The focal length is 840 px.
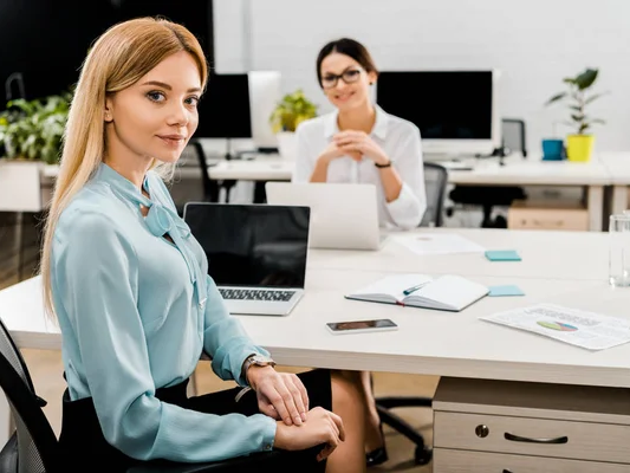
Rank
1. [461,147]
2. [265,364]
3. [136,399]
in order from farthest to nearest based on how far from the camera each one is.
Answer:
[461,147] > [265,364] > [136,399]

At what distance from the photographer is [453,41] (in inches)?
234

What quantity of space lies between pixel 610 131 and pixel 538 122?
1.61 feet

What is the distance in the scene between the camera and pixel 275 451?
1.36m

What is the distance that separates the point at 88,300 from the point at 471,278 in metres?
1.18

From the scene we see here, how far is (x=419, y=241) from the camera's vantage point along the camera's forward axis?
8.58ft

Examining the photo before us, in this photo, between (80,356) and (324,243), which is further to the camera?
(324,243)

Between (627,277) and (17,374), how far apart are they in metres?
1.51

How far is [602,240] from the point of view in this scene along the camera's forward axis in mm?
2650

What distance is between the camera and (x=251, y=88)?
16.1ft

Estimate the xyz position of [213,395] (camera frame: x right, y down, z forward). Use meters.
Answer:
(-0.19, 0.30, 1.57)

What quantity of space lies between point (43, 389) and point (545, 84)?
4040mm

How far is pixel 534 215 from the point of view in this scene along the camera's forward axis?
419 cm

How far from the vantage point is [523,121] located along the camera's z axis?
5.45 meters

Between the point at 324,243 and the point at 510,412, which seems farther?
the point at 324,243

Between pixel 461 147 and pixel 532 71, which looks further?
pixel 532 71

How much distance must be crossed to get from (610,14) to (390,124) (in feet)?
10.7

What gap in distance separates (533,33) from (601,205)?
2.08 m

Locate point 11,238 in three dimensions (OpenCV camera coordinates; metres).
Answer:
(-2.16, 0.01, 6.03)

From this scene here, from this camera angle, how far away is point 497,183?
4302 millimetres

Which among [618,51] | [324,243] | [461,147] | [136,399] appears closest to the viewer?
[136,399]

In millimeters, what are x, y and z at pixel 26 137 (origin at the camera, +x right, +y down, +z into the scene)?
(-1581, -541, 4647)

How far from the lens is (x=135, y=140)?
1421 mm
